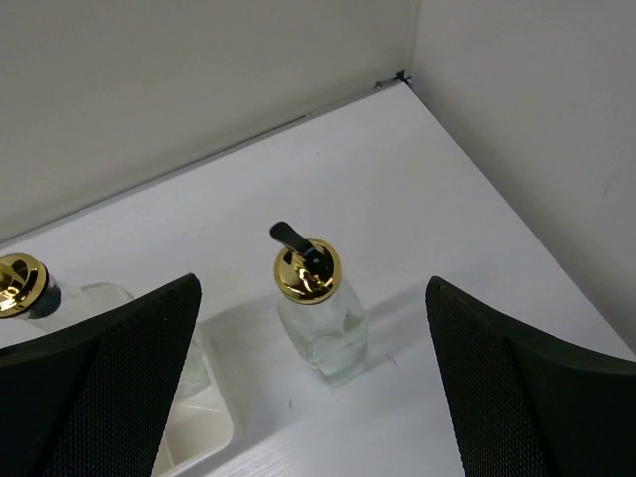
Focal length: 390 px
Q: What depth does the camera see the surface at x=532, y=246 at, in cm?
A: 47.3
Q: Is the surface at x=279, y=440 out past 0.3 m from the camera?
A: yes
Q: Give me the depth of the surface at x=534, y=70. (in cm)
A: 41.5
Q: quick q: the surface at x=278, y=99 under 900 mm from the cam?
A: yes
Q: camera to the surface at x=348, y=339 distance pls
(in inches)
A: 10.5
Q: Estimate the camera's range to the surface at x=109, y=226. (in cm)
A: 53.7
